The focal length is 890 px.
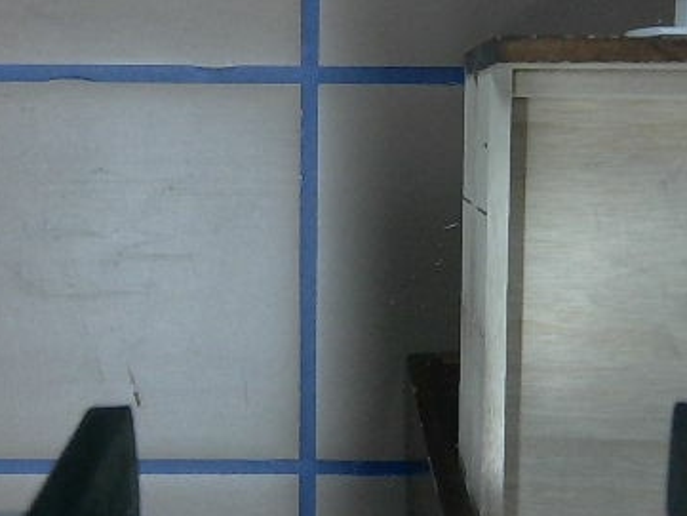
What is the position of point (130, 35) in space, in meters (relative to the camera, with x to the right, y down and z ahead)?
(-0.116, -0.121, 0.475)

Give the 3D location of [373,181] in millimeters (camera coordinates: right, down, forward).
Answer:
(17, -43, 497)

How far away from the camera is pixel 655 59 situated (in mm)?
309

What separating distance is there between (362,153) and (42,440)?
0.255m

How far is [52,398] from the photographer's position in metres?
0.528

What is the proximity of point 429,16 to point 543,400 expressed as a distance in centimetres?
21.2

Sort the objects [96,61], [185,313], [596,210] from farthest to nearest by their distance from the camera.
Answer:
1. [185,313]
2. [96,61]
3. [596,210]

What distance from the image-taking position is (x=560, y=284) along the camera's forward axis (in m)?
0.388

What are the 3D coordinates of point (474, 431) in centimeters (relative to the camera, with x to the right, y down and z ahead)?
(5.5, 7.2, 37.7)

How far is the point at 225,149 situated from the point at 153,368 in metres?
0.136

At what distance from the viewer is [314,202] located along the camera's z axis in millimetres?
500

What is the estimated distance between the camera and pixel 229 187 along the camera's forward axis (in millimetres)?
497

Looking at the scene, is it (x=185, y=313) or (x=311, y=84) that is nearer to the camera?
(x=311, y=84)

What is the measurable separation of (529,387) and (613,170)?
101 mm

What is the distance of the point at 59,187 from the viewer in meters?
0.496

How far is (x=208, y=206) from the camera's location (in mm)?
500

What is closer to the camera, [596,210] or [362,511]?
[596,210]

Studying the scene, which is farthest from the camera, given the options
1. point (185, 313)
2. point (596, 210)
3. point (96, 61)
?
point (185, 313)

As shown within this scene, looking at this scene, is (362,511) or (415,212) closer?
(415,212)

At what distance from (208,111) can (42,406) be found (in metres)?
0.201

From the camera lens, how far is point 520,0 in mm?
473

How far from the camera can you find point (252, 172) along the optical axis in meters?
0.495

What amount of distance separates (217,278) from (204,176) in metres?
0.060
